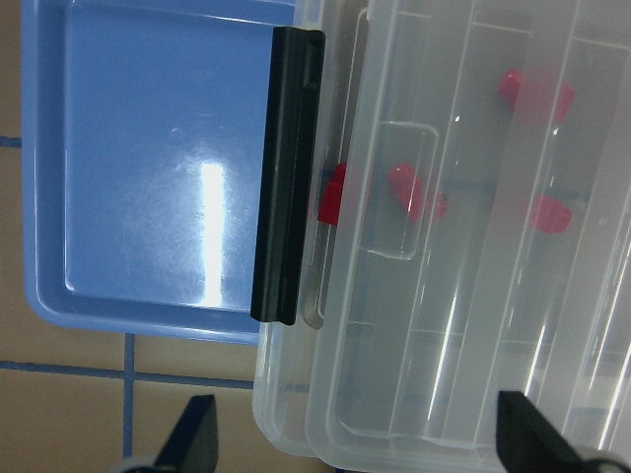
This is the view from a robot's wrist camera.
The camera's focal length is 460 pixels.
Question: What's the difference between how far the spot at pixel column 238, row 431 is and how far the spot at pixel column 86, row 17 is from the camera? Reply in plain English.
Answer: Roughly 3.6 inches.

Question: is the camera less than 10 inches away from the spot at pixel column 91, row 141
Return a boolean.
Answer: False

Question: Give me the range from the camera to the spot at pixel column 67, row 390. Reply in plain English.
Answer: I'd estimate 19.3 inches.

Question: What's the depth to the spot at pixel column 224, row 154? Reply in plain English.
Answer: It's 17.3 inches away.

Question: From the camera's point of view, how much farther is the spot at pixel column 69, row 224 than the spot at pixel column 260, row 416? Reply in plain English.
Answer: 5.6 inches, approximately.

